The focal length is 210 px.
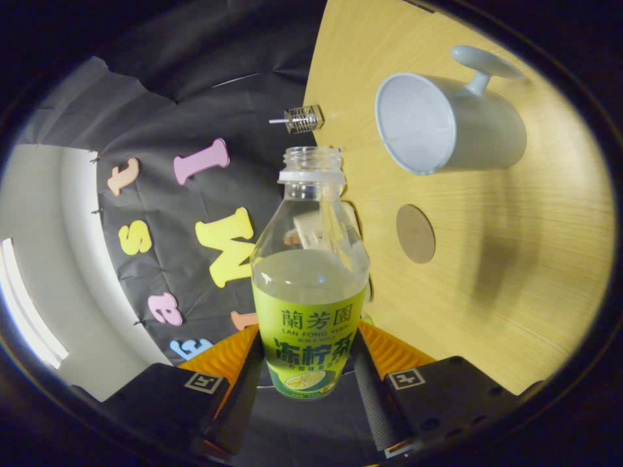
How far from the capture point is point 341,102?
0.409 meters

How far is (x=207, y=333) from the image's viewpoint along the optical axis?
3.011 feet

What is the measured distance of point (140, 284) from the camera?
0.866m

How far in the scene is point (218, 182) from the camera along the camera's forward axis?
0.813 m

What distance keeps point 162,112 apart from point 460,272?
1.383 meters

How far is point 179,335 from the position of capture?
0.913 meters

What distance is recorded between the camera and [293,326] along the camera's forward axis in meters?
0.084

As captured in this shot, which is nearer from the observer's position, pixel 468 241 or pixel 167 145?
pixel 468 241

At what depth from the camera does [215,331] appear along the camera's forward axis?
919 mm

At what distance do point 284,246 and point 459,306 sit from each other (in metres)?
0.295

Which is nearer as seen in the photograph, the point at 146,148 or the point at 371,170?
the point at 371,170

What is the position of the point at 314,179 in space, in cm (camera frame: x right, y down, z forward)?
(0.1, -2.7, 8.9)

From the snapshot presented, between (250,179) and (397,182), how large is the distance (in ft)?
2.098

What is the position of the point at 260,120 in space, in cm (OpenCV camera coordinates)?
(-21.8, -56.3, 76.3)

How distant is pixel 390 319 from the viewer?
1.668 ft

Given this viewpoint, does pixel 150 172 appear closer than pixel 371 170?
No

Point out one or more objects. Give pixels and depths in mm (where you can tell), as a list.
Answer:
- thin metal rod (280,121)
- wooden table (536,286)
- round brown coaster (415,233): 315 mm
- white wall (41,259)
- juice bottle (309,286): 81 mm
- pale blue-grey cup (457,123)

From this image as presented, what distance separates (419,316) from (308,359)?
1.218 ft
